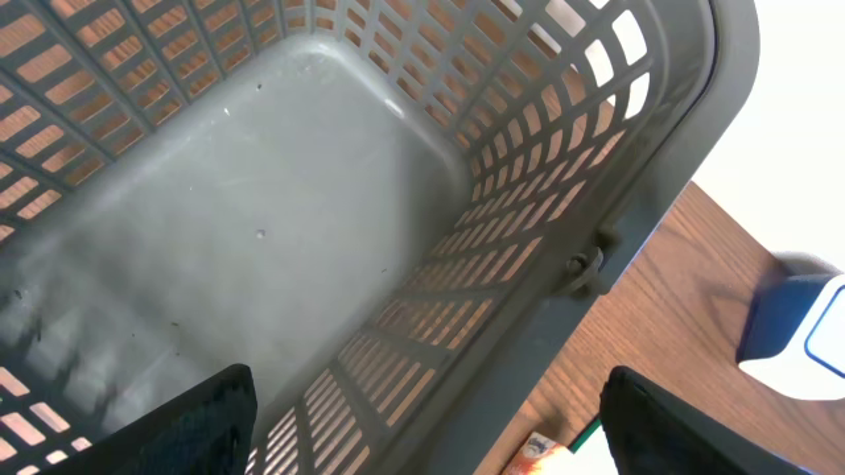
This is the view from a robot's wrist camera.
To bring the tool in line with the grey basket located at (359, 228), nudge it left.
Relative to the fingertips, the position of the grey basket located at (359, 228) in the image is higher.
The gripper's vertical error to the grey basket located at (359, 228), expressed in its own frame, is 89 mm down.
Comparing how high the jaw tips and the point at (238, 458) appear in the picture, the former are higher.
